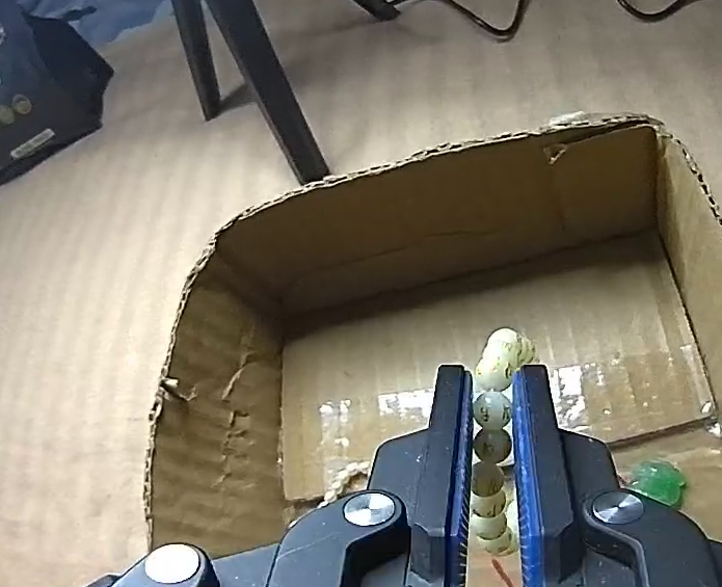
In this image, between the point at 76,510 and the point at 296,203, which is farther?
the point at 76,510

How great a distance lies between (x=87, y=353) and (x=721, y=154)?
32.2 centimetres

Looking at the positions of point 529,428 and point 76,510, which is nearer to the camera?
point 529,428

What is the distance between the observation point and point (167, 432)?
7.78 inches

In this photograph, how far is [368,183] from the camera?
0.21m

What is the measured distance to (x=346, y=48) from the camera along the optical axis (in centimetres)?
36.0

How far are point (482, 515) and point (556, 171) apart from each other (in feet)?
0.39

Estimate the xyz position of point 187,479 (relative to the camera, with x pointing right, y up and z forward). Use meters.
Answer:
(-0.058, -0.060, 0.198)

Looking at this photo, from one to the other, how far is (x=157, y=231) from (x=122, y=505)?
152 millimetres

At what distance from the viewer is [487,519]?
119mm

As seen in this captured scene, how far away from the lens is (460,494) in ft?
0.28

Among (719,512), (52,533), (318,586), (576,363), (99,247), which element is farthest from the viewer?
(99,247)

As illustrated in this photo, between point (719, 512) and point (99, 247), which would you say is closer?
point (719, 512)

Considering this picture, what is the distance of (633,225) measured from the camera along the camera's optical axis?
0.21 m

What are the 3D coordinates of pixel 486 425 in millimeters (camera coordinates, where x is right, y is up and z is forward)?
(23, -25, 119)

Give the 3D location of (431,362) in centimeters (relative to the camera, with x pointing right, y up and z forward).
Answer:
(2.5, -2.5, 22.9)

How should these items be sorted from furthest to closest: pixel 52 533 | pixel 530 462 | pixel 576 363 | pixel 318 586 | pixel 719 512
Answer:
pixel 52 533 > pixel 576 363 > pixel 719 512 > pixel 530 462 > pixel 318 586

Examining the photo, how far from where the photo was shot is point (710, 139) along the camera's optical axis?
230 millimetres

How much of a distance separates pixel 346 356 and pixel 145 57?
33.7 cm

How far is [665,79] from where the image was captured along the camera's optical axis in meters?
0.25

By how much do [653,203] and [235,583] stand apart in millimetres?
183

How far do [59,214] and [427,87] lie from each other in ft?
0.87

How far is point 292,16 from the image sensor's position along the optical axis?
0.40 metres
